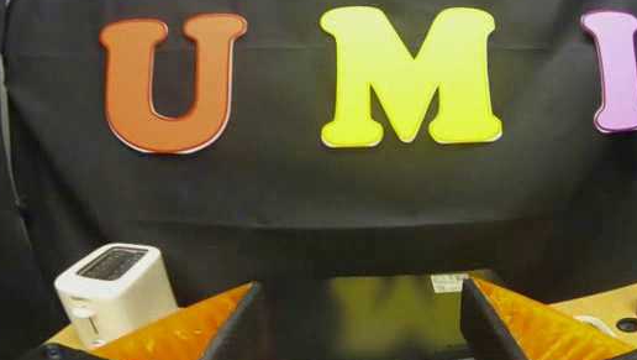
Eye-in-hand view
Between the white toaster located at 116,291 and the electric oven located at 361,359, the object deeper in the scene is the white toaster.
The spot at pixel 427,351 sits twelve inches from the camera.
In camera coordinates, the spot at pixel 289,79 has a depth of twenty-six inches.
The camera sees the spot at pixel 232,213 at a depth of twenty-seven inches.
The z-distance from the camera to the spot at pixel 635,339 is sixteen inches.
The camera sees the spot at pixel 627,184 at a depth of twenty-five inches.
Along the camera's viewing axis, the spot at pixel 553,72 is twenty-five inches out.
